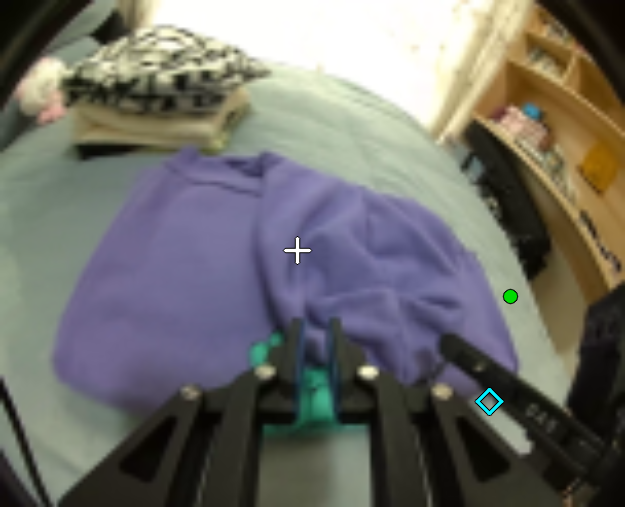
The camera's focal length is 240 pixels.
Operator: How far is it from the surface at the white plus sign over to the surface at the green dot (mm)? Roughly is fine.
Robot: about 460 mm
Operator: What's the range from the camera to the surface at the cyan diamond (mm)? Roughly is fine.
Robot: about 202 mm
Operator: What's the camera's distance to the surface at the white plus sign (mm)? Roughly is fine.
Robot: about 204 mm
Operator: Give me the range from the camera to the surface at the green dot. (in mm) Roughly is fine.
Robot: about 369 mm
